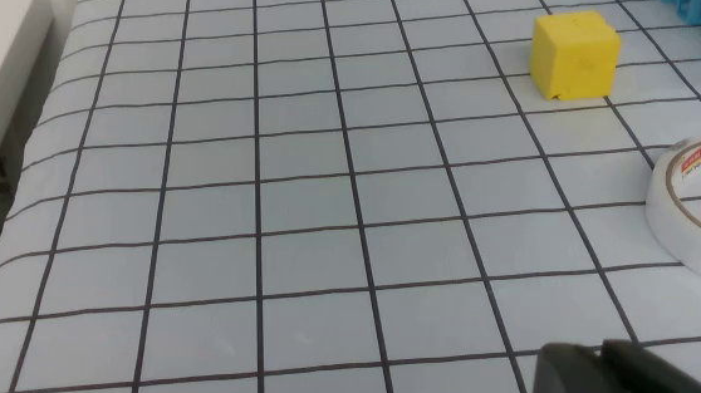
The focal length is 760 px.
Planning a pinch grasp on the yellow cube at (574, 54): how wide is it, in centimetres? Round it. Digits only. 5
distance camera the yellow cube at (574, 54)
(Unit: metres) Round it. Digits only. 0.44
